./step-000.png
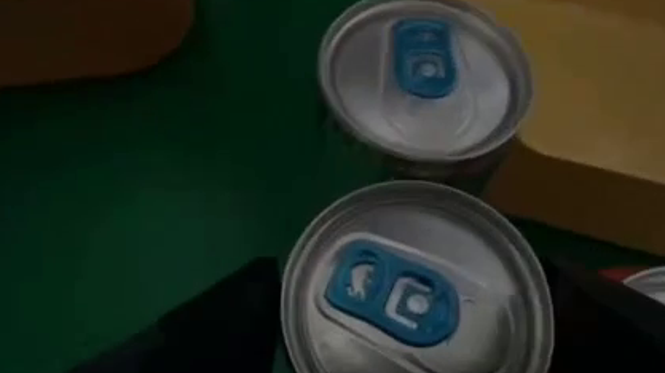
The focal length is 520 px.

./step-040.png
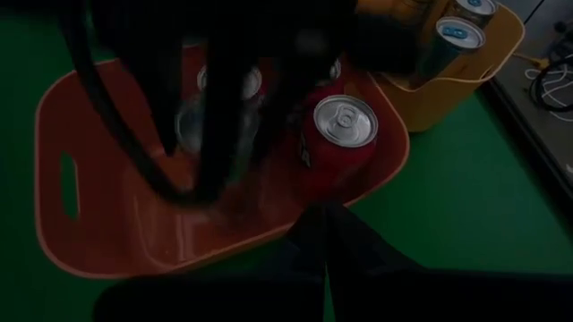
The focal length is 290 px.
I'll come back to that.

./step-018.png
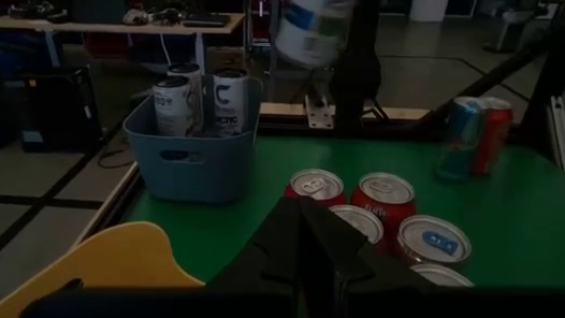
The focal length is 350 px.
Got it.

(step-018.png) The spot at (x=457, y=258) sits 27.0 centimeters from the camera.
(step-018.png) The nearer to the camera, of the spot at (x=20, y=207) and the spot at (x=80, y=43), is the spot at (x=20, y=207).
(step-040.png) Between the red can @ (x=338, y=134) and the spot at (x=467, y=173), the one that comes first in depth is the red can @ (x=338, y=134).
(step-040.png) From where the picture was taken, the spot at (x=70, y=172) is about 30.8 centimeters away.
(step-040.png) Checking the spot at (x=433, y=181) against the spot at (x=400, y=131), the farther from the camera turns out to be the spot at (x=433, y=181).
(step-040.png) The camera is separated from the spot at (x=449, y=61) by 30.6 centimeters.
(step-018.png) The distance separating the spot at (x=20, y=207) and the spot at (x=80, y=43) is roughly 247.8 centimeters.
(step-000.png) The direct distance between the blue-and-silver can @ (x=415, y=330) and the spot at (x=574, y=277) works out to 3.0 centimeters.
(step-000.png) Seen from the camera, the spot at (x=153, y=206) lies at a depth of 25.0 centimeters.
